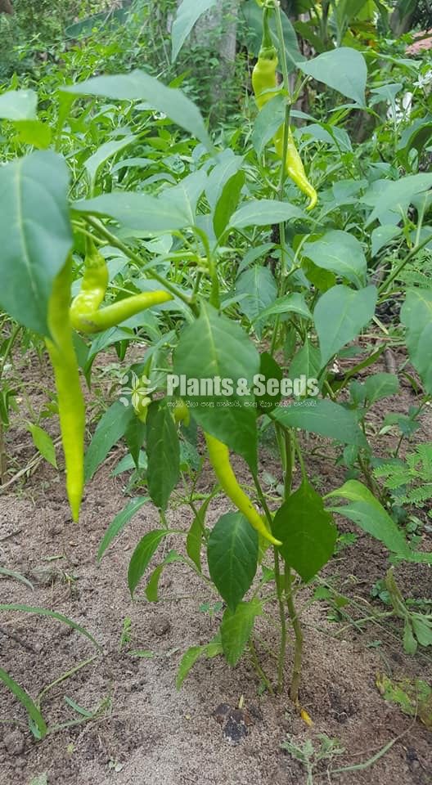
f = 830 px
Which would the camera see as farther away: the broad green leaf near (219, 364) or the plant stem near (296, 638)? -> Probably the plant stem.
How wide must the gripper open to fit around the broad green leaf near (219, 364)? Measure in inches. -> About 1.6 in across.
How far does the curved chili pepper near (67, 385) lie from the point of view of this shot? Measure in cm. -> Depth: 44.2 cm.
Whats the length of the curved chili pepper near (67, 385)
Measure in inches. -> It comes to about 5.5 in.
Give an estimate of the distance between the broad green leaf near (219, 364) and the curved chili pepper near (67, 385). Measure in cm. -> My estimate is 8.5 cm.
